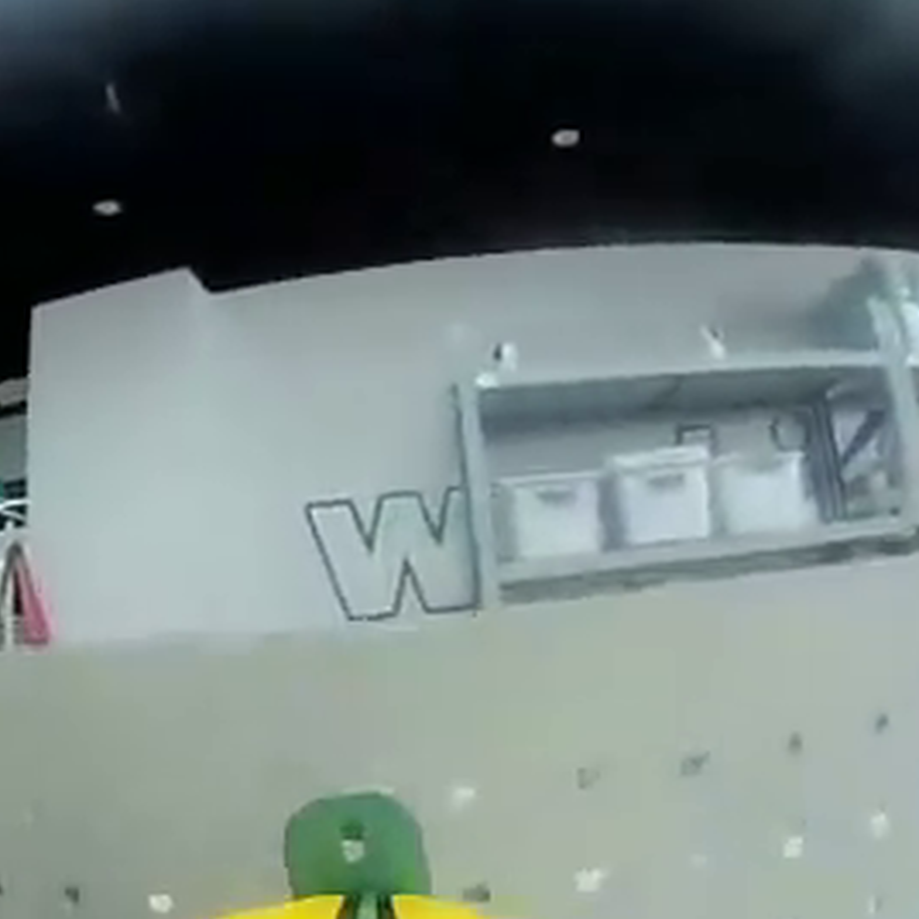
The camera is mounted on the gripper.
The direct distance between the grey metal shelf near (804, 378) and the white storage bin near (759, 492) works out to 0.610 m.
